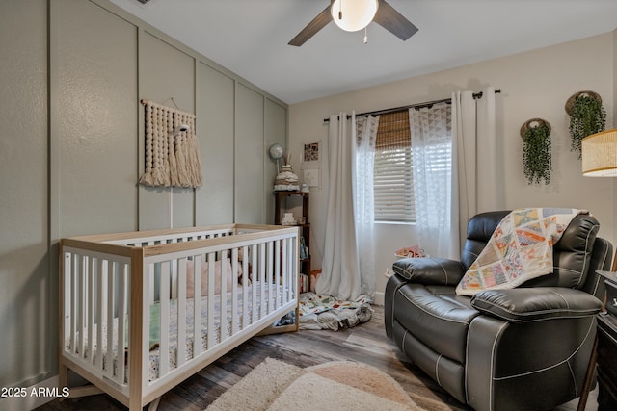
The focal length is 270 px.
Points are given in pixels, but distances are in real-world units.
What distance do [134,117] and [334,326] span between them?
7.09 feet

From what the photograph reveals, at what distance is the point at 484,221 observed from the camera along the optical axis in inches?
81.1

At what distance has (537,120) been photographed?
2189 mm

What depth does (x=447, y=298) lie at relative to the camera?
1.66 metres

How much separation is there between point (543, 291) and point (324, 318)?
5.00ft

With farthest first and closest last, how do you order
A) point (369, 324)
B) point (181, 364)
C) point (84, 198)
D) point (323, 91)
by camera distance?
point (323, 91)
point (369, 324)
point (84, 198)
point (181, 364)

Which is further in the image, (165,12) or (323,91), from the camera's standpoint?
(323,91)

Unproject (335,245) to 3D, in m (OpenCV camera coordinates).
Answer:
(0.30, 0.45, 2.95)

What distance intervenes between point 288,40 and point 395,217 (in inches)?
75.3

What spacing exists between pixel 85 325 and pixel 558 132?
3.46 m

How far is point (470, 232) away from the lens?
2.15 m

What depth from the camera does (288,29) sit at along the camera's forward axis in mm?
1948

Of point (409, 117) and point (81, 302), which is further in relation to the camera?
point (409, 117)

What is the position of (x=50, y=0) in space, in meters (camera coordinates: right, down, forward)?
(-1.38, -1.10, 1.44)

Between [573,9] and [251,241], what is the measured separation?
2.60m

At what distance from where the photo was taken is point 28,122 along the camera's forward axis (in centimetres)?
138

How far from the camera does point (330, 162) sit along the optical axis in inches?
119

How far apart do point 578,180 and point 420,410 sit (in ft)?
6.87

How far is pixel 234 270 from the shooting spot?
1.63 meters

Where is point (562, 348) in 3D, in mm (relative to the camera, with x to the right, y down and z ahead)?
(1177, 665, 1241)

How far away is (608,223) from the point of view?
2000 mm

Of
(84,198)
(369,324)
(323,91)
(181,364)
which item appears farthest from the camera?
(323,91)

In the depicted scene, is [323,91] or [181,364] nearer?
[181,364]
